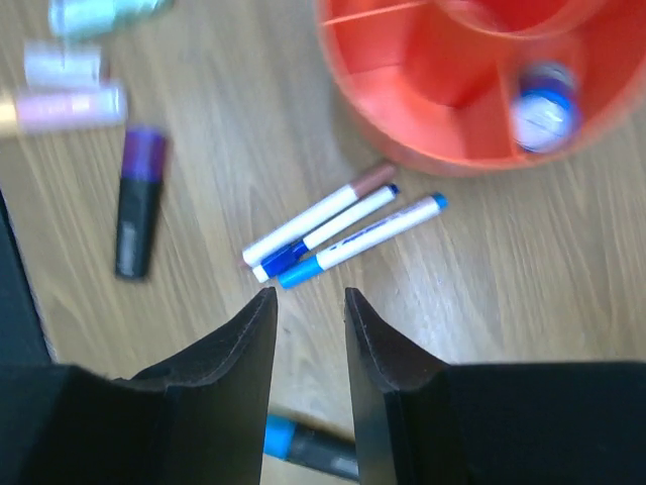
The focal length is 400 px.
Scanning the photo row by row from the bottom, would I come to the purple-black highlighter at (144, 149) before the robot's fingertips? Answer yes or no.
no
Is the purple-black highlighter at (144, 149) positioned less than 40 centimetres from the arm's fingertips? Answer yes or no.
yes
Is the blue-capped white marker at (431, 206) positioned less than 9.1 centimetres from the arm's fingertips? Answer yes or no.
no
